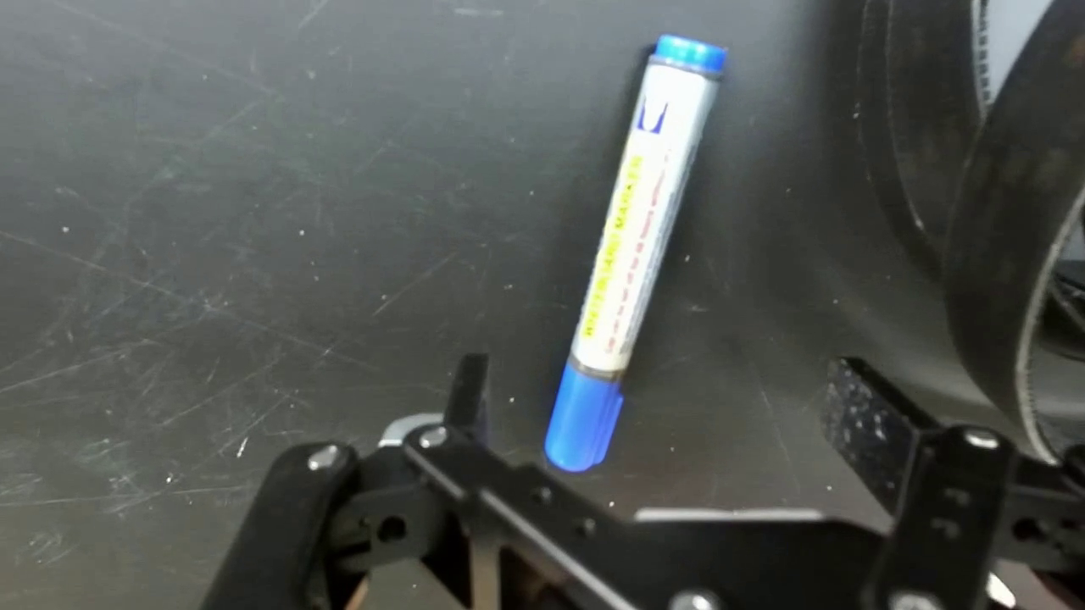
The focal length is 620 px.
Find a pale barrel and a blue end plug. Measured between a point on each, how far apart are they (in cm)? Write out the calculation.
Pale barrel: at (643, 211), depth ≈ 16.1 cm
Blue end plug: at (691, 55), depth ≈ 14.6 cm
Offset across the image ≈ 3.5 cm
Depth offset = 16.1 − 14.6 = 1.5 cm
Straight-line distance = √(offset across the image² + depth offset²) = √(3.5² + 1.5²) = 3.8 cm
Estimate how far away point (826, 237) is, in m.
0.184
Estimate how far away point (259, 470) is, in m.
0.212
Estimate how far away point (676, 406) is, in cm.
20.7
